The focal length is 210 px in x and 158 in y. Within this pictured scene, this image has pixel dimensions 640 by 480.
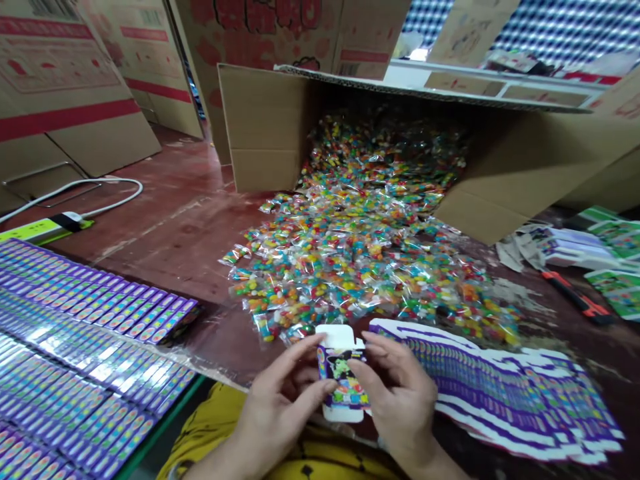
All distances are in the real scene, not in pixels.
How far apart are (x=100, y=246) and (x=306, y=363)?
1.687ft

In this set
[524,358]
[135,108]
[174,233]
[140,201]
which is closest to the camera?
[524,358]

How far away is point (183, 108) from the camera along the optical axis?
0.773 meters

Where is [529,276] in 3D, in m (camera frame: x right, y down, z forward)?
(0.495, 0.113, 0.528)

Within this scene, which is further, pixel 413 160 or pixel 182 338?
pixel 413 160

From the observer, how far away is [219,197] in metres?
0.595

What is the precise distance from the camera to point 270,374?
21.6cm

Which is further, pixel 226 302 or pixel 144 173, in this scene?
pixel 144 173

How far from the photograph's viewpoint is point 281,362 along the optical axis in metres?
0.222

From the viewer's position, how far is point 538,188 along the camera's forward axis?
16.09 inches

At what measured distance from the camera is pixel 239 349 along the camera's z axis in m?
0.318

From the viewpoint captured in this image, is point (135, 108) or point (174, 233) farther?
point (135, 108)

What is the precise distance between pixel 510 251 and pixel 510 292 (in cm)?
16.1

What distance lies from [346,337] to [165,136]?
121.6 centimetres

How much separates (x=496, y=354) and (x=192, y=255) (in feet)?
1.972

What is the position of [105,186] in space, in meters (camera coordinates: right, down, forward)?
(-0.621, -0.205, 0.567)

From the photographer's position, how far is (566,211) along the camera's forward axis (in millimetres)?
753

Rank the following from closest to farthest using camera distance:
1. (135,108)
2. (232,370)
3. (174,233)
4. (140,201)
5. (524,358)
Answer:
(232,370), (524,358), (174,233), (140,201), (135,108)

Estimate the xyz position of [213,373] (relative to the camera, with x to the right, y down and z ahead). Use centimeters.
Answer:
(-15.3, 25.1, 29.1)

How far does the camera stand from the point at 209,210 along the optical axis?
55.3 cm

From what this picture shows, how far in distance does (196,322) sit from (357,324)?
0.887 ft

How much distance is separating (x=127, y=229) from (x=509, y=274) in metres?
0.913

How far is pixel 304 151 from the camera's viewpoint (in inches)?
21.41
